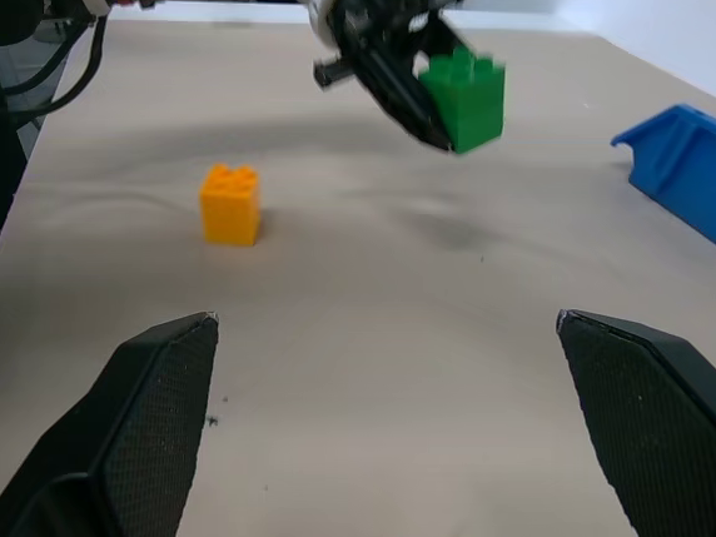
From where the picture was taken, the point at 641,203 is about 16.3 inches away.
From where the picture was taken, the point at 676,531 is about 2.7 inches away.
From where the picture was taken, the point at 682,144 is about 15.2 inches away.
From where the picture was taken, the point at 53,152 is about 14.4 inches away.
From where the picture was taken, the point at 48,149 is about 14.5 inches away.
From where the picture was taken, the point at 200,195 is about 10.9 inches away.
